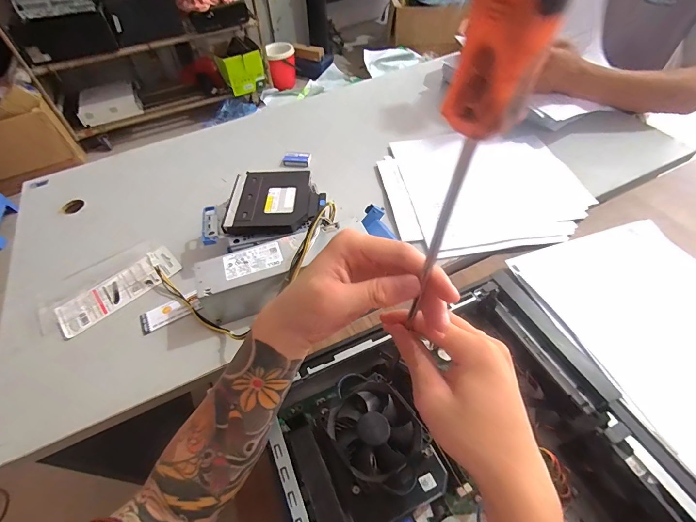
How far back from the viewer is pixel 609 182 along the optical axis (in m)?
0.65

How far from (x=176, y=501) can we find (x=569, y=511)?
0.37m

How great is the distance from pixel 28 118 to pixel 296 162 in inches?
80.54

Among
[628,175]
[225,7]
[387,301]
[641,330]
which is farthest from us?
[225,7]

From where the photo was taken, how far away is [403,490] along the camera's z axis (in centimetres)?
30.5

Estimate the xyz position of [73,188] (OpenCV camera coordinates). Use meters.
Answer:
(-0.553, -0.145, 0.659)

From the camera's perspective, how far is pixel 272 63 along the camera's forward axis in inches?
95.30

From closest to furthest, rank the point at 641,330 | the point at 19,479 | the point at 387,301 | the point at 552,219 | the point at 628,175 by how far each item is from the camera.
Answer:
the point at 387,301, the point at 641,330, the point at 552,219, the point at 628,175, the point at 19,479

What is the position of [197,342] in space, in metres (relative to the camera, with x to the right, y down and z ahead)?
(-0.213, 0.116, 0.471)

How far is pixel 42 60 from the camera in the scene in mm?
1785

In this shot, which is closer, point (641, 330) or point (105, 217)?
point (641, 330)

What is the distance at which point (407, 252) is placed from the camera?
229 millimetres

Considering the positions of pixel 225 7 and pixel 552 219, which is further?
pixel 225 7

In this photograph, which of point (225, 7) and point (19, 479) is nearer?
point (19, 479)

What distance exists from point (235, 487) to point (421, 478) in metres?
0.17

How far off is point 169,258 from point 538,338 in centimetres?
54.3

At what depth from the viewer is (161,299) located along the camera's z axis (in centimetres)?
50.9

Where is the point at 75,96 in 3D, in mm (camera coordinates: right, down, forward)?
(-1689, -1019, 2036)

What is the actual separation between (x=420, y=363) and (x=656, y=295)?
0.44 m

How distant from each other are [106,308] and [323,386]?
362 mm

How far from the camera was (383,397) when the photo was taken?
36.1 centimetres

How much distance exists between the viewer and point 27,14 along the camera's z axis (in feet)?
5.44

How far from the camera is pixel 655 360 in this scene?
0.44 meters
